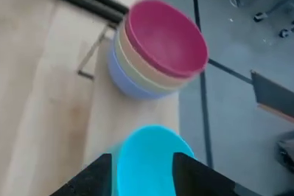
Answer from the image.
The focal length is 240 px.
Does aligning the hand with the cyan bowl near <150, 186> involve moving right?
yep
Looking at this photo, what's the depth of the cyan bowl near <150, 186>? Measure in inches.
14.9in
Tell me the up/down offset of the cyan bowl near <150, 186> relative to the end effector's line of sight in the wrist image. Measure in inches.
6.8in down
